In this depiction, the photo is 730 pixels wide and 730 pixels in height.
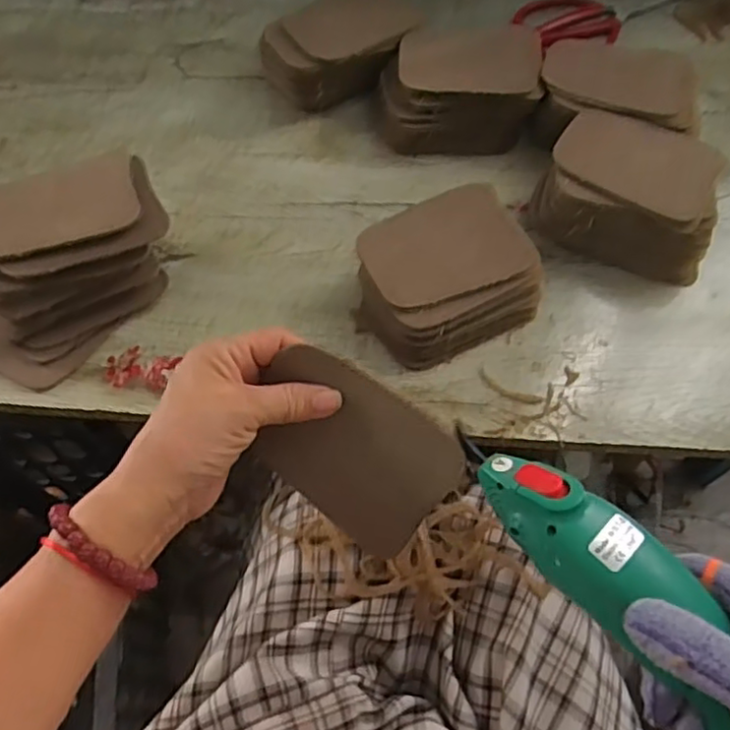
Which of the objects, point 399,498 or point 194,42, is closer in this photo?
point 399,498

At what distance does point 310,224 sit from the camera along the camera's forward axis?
1.858 feet

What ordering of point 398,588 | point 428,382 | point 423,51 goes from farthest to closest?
point 423,51
point 428,382
point 398,588

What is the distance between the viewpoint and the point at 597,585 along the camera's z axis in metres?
0.278

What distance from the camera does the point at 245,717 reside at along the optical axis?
0.375 meters

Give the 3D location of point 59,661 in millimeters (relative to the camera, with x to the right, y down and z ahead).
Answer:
(-134, 130, 285)

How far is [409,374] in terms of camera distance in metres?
0.490

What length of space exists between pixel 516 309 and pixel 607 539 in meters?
0.244

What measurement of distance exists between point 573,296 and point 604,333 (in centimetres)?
4.0

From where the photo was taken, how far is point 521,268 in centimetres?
48.4

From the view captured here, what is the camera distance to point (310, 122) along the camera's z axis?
627 millimetres

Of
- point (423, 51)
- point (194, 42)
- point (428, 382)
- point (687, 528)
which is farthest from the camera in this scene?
point (687, 528)

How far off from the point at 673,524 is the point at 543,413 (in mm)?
616

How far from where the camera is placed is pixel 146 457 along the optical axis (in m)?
0.309

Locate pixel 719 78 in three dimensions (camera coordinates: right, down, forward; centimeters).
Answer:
(35.2, -28.5, 64.8)

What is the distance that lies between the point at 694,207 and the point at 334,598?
1.267ft

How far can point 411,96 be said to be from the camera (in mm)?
574

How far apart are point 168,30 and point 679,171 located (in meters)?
0.539

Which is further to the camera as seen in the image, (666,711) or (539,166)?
(539,166)

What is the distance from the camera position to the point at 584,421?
467 mm

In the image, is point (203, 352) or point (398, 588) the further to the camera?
point (398, 588)

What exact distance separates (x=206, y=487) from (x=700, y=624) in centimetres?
22.7

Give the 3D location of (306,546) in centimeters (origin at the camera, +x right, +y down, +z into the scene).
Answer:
(-3.9, 12.0, 43.2)
